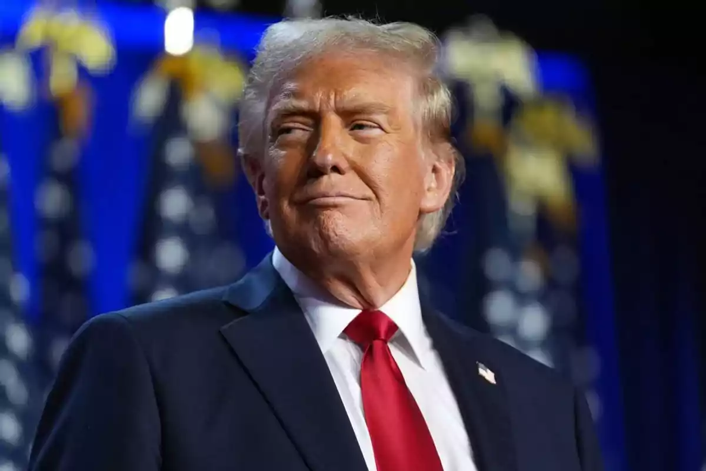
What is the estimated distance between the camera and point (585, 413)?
3.63 metres

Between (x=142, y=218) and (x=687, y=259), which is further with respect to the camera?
(x=687, y=259)

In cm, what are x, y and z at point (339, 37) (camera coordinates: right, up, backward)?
(-2, 32, -333)

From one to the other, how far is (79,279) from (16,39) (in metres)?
0.77

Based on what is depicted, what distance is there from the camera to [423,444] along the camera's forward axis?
3.03 metres

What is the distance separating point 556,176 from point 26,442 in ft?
9.02

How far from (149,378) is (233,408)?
124 millimetres

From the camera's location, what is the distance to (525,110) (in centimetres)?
787

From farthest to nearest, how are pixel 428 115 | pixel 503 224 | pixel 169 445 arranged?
pixel 503 224 → pixel 428 115 → pixel 169 445

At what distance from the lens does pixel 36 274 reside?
20.4 feet

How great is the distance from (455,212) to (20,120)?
1.81 meters

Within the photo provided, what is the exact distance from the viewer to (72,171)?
6363 millimetres

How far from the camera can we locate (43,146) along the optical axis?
6340 mm

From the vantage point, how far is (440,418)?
3.20 meters

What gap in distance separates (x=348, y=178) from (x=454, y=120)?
4328 mm

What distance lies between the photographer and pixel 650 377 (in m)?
7.85

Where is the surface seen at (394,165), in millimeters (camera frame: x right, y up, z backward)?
(66, 111, -3260)

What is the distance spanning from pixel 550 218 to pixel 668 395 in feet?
2.69

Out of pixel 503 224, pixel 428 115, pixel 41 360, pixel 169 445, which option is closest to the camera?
pixel 169 445

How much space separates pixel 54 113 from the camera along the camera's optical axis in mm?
6375

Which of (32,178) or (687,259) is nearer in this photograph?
(32,178)

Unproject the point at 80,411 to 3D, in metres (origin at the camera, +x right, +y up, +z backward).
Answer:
(-0.36, -0.23, -2.71)
